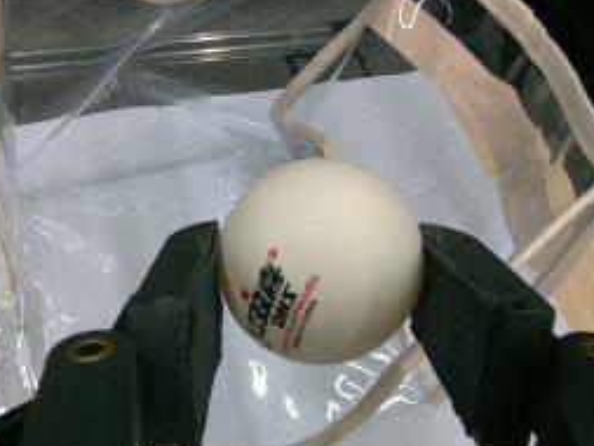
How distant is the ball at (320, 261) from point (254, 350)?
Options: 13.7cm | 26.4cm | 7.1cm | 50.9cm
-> 26.4cm
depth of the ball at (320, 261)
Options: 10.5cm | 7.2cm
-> 7.2cm
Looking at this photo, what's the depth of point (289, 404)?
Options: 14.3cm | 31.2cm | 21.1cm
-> 31.2cm
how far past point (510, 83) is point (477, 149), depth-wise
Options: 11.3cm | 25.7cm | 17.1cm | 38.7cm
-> 17.1cm
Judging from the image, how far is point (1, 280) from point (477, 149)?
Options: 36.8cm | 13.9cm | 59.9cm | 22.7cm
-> 36.8cm
